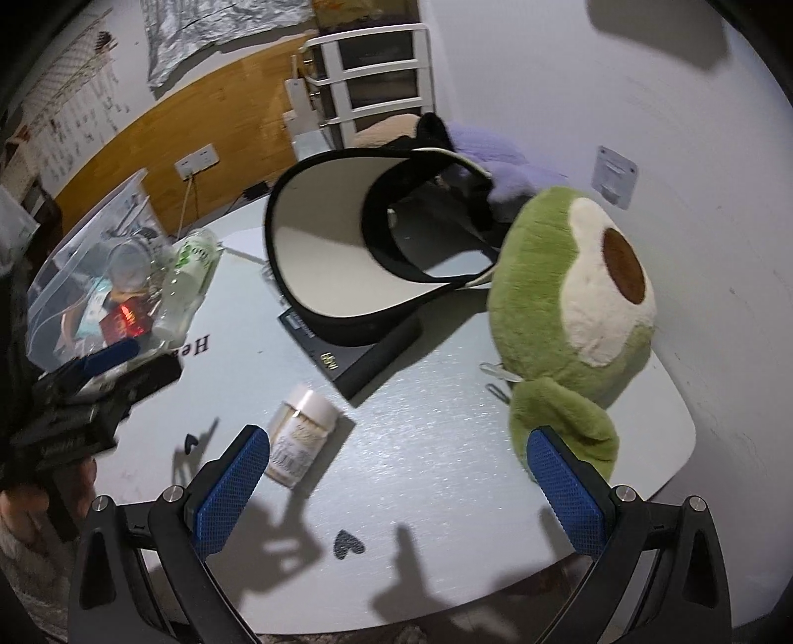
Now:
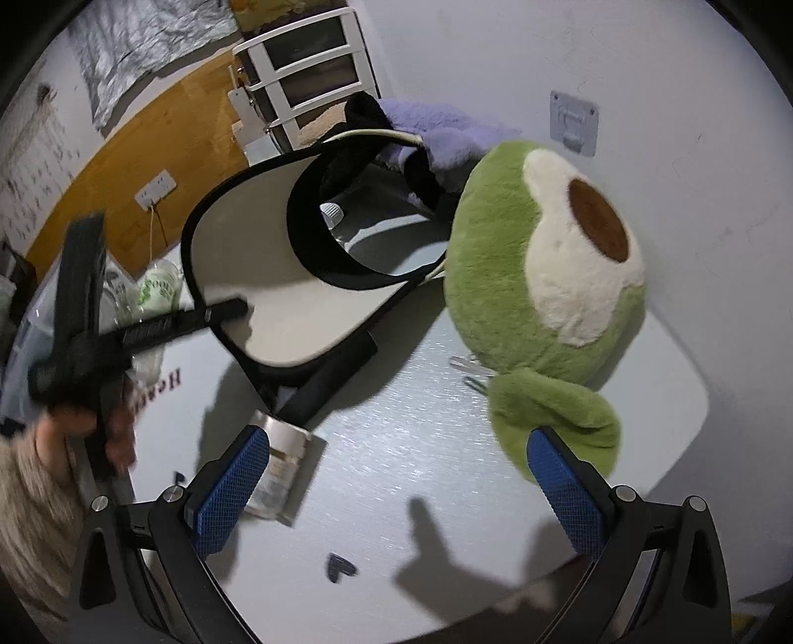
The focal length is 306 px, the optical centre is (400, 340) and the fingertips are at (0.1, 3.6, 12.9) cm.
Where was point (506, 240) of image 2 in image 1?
[548, 270]
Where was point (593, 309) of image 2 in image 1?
[609, 338]
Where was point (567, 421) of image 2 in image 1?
[574, 430]
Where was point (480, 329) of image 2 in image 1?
[516, 339]
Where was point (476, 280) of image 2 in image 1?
[520, 298]
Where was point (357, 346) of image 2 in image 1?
[400, 336]
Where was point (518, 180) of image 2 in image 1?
[564, 222]
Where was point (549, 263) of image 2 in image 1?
[579, 294]
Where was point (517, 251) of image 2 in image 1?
[556, 280]
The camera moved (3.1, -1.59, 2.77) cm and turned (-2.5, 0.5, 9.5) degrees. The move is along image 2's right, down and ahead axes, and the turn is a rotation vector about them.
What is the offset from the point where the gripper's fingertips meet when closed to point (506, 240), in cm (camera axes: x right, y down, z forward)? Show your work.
In image 1: (548, 270)
Lens distortion: too large to triangulate
Depth ≈ 16.4 cm
Right of the camera ≈ 6.2 cm
Down from the camera ≈ -5.8 cm
From the fingertips = (right, down, depth) - fingertips = (6.2, -5.8, 16.4) - (0.1, 3.6, 12.9) = (6.1, -9.4, 3.5) cm
Between the fingers? no
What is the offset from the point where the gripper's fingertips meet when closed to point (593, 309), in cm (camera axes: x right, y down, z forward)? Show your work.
In image 1: (609, 338)
Lens distortion: too large to triangulate
Depth ≈ 15.6 cm
Right of the camera ≈ 11.6 cm
Down from the camera ≈ -1.9 cm
From the fingertips = (right, down, depth) - fingertips = (11.6, -1.9, 15.6) - (0.1, 3.6, 12.9) = (11.5, -5.5, 2.7) cm
Between the fingers? no
